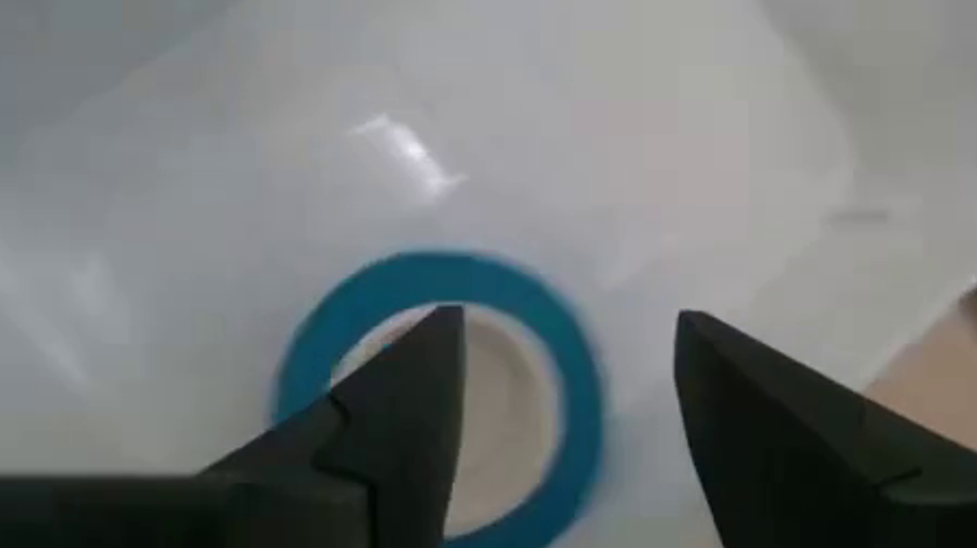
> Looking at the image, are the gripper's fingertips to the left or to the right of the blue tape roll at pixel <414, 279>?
right
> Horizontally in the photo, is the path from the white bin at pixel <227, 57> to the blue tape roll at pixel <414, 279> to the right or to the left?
right
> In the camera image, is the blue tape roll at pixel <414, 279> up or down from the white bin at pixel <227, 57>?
down
